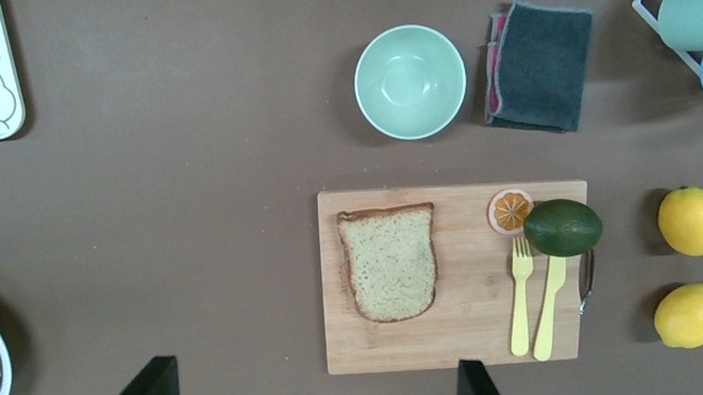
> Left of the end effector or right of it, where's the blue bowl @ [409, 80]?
From what I can see, right.
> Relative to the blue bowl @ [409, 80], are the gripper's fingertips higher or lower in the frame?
In the frame, the gripper's fingertips appear lower than the blue bowl @ [409, 80].
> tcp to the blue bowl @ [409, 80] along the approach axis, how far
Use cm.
Approx. 40.3 cm.
